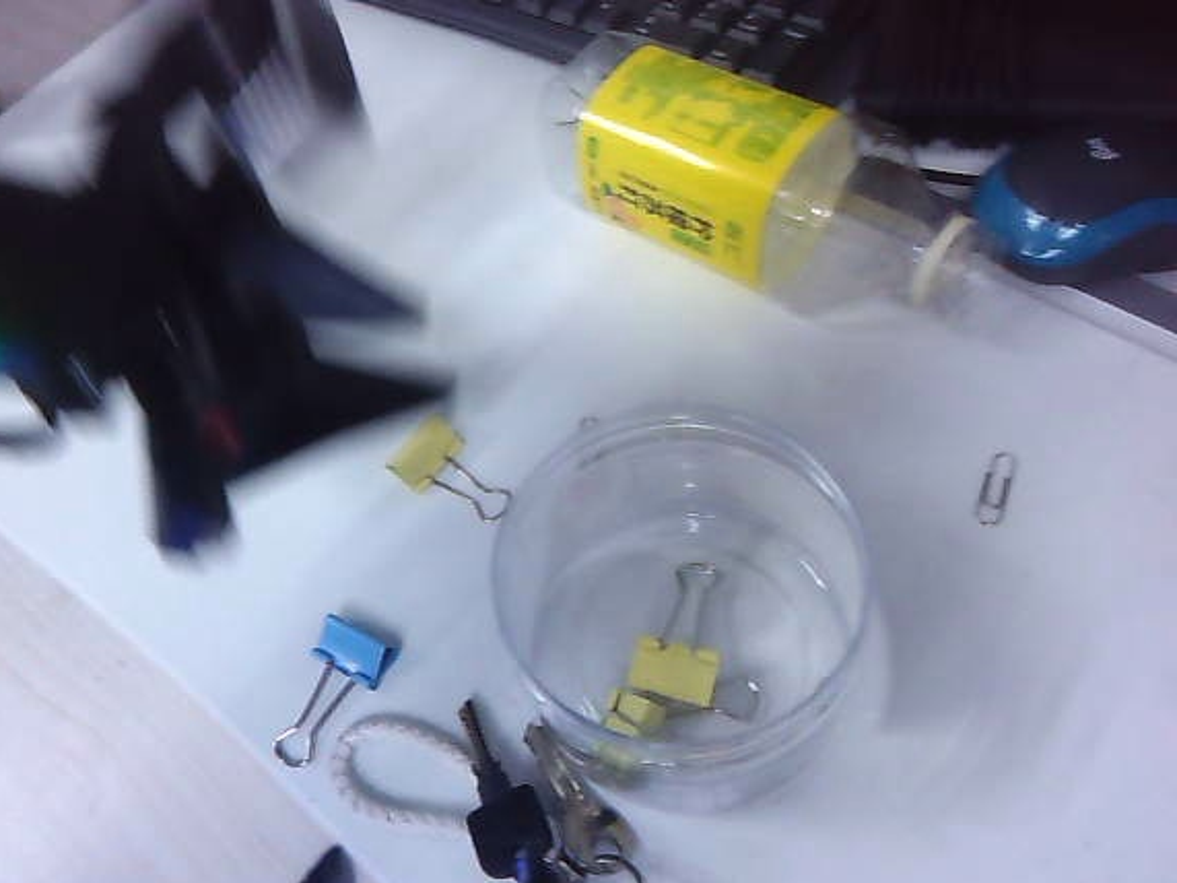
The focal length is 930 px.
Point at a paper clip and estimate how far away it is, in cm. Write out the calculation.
Pixel: (349, 650)
Edge pixels: (289, 766), (365, 631)
Size in the image = √((365 − 289)² + (766 − 631)²) = 155 px
Actual size ≈ 4.9 cm
Depth = focal length × actual size ÷ size in the image = 930 × 4.9 ÷ 155 = 29.4 cm
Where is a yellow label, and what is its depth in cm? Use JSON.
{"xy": [689, 143], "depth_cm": 33.0}
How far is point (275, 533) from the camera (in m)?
0.347
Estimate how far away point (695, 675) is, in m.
0.280
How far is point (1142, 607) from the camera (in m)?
0.280
